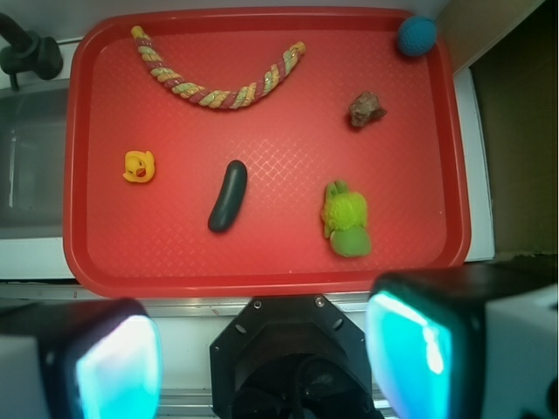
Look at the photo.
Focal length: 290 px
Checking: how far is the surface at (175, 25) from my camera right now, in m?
Approx. 0.324 meters

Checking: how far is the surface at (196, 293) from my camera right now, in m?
Approx. 0.296 meters

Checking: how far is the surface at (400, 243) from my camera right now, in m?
Approx. 0.320 meters

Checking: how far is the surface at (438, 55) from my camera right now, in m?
Approx. 0.323 meters

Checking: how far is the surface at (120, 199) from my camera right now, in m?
Approx. 0.316 meters

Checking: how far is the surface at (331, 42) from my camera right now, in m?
Approx. 0.337 meters

